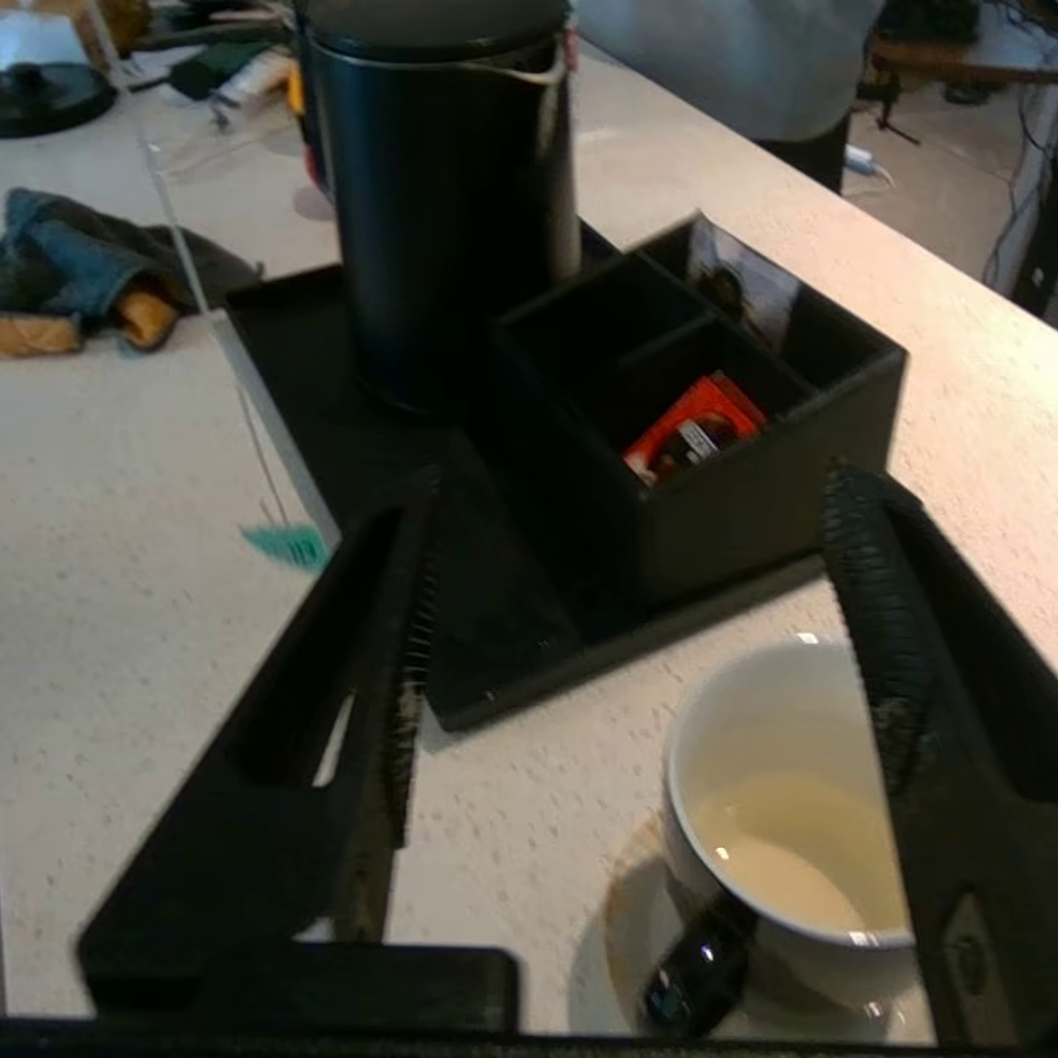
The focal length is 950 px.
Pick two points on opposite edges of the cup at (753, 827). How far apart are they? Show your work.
True size ≈ 8.8 cm
Opposite edges: (728, 664), (779, 997)
Size in pixels = √((779 - 728)² + (997 - 664)²) = 337 px
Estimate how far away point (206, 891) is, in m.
0.070
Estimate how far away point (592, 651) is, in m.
0.379
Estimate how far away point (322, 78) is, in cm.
42.3
